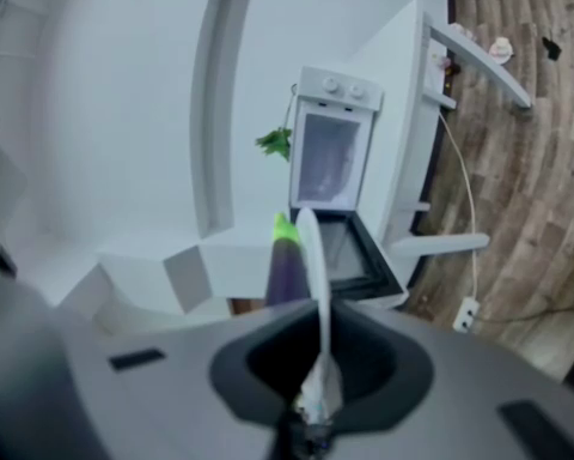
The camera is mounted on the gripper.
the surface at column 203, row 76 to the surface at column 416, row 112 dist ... 93.5 cm
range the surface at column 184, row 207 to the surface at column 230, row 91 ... 61.1 cm
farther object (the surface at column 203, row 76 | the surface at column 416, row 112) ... the surface at column 203, row 76
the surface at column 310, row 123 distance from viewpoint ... 50.3 cm
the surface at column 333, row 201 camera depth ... 59.4 cm
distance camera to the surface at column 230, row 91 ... 75.4 cm
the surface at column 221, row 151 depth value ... 89.1 cm
